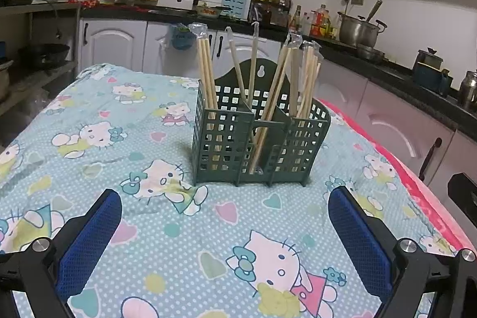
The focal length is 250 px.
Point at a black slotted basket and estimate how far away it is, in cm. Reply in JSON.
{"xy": [222, 145], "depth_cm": 31.5}
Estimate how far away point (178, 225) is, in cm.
25.4
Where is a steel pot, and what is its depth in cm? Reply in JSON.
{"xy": [355, 32], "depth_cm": 113.5}
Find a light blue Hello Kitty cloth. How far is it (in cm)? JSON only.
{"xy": [211, 280], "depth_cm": 19.8}
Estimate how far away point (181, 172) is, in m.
0.34
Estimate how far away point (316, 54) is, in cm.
37.7
